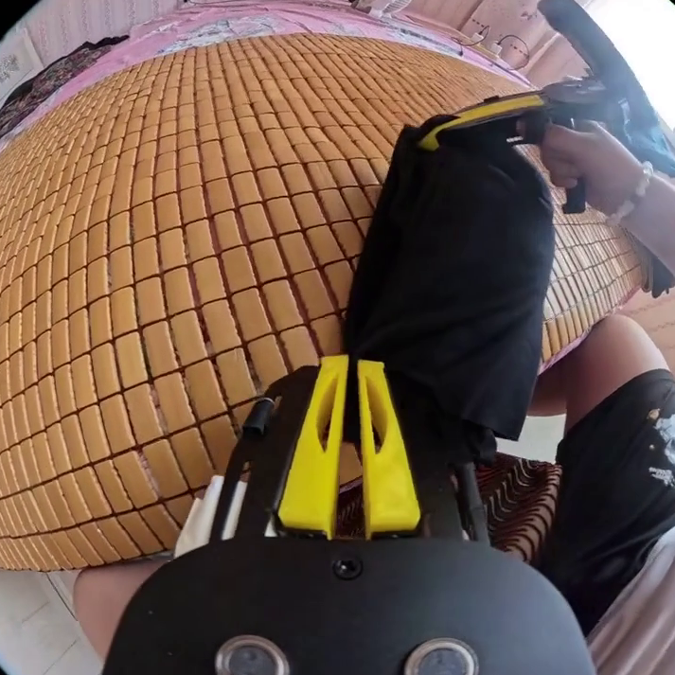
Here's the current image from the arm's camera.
Find the depth of the spot at [298, 156]. Give it in cm. Digits only.
24.5

What's the z-distance of the spot at [311, 302] from the camera? Give it in cm. Digits only.
20.0

What's the depth to the spot at [566, 337]? Give it in cm. Digits only.
25.2

The spot at [537, 527] to the spot at [554, 548], how far? Give it in cm. Digits only.
3.3

Kindly provide the distance between the spot at [195, 381] and the spot at [311, 302]. Give it in cm. Digits only.
10.1

Compute the depth of the spot at [553, 526] in camera coordinates. Give it in cm. Digits only.
18.2

What is the depth value of the spot at [554, 548]? Give it in cm. Digits only.
16.2

Estimate the distance that separates the spot at [298, 156] and the spot at [566, 337]. Give it in cm. Digits only.
37.3

